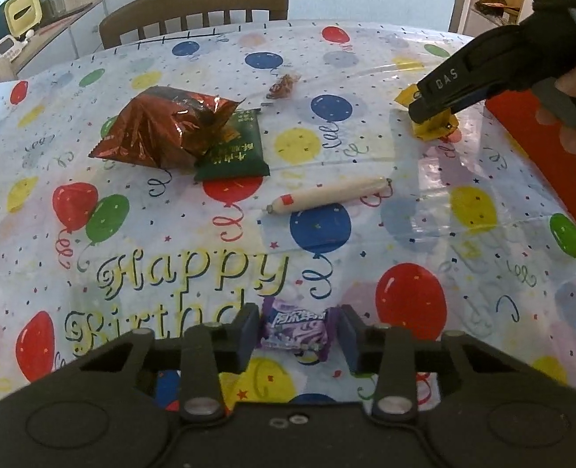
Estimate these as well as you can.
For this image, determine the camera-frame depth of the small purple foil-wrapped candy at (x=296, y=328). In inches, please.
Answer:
6.0
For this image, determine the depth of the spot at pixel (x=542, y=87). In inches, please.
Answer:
5.5
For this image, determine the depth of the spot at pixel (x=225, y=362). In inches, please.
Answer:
3.7
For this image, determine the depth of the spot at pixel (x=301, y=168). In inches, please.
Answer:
9.0
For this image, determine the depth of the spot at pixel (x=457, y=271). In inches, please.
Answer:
7.0
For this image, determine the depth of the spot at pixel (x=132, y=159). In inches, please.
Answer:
8.3
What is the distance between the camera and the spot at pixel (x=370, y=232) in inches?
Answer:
7.7
